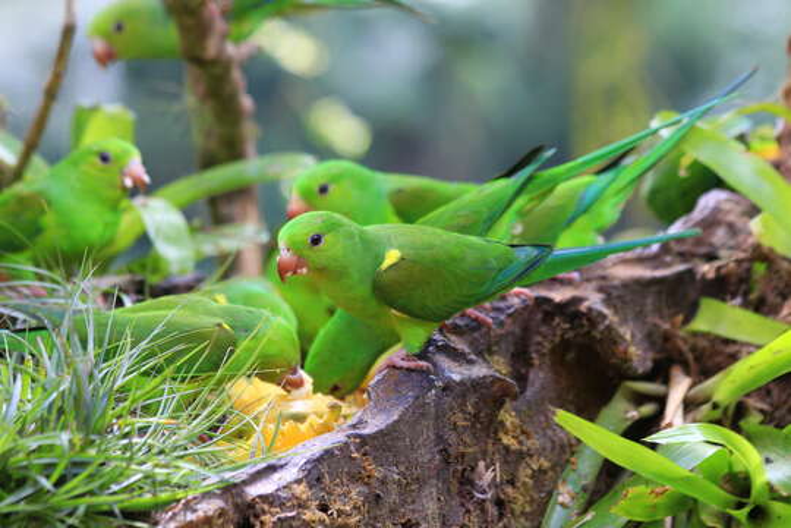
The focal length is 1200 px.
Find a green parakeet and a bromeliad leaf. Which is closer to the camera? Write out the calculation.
Green parakeet: pixel (538, 225), depth ~ 59.6 cm
Bromeliad leaf: pixel (645, 461), depth ~ 46.6 cm
Compare the depths: 46.6 < 59.6
Answer: bromeliad leaf
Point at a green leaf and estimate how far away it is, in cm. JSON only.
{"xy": [214, 187], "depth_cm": 73.0}
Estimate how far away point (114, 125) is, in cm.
75.8
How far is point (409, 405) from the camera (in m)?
0.467
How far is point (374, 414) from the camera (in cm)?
46.3
